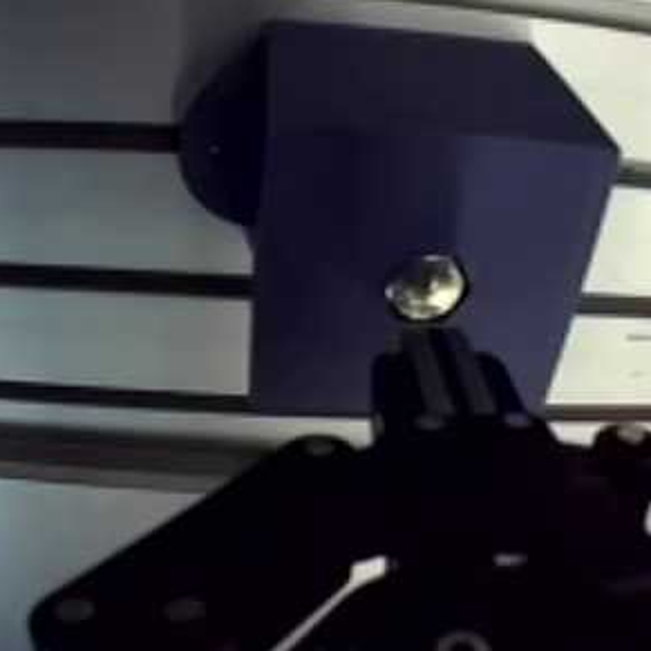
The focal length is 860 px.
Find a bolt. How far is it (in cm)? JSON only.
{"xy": [426, 289], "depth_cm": 18.5}
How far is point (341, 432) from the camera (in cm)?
30.6
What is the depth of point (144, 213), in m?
0.256
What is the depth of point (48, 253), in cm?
26.3
